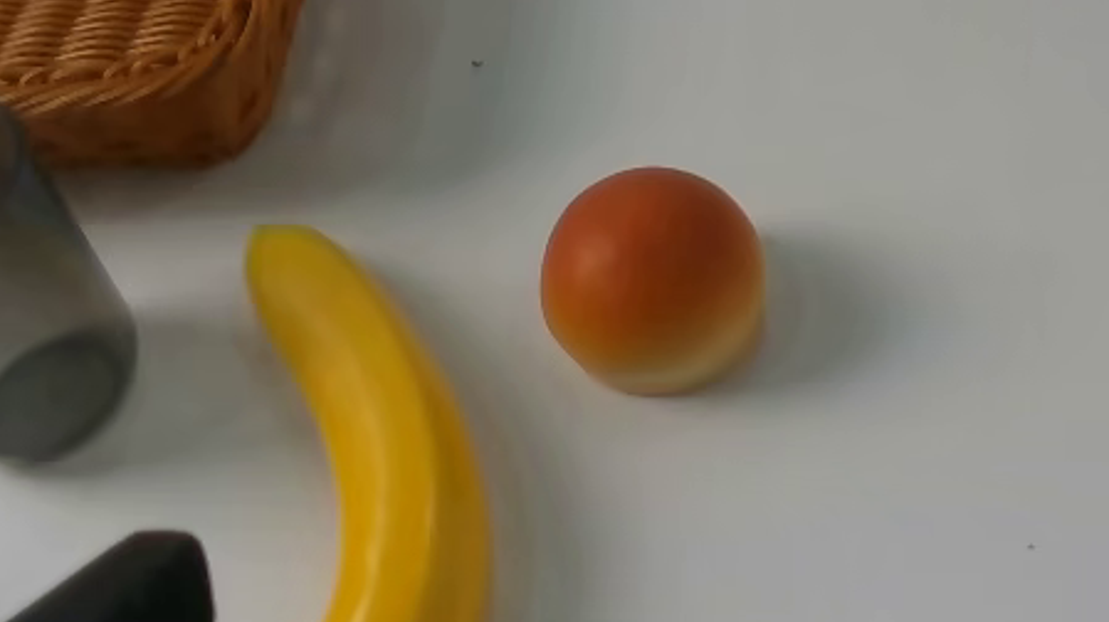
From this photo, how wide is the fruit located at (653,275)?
6.4 cm
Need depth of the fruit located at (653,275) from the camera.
41.3 cm
